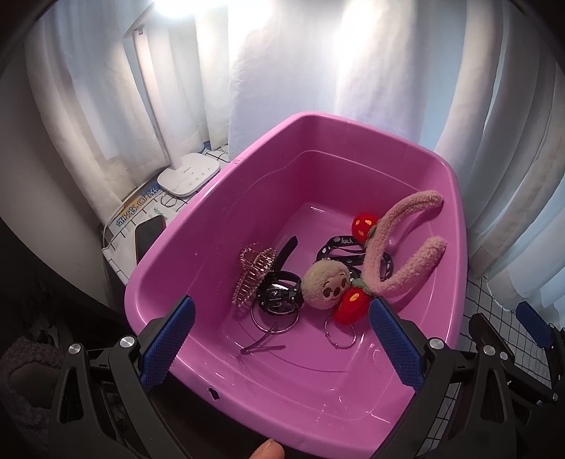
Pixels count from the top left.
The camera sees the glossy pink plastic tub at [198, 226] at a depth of 19.2 cm.
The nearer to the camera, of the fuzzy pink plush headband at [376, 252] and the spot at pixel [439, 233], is the spot at pixel [439, 233].
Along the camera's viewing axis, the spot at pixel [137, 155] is 41.2 cm out.
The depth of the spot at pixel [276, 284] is 31.2 cm.
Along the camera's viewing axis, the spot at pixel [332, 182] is 36.5 cm out.
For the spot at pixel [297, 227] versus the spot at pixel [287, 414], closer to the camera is the spot at pixel [287, 414].
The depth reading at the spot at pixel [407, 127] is 24.8 cm.
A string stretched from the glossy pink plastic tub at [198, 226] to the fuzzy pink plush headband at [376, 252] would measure 26.3 cm.
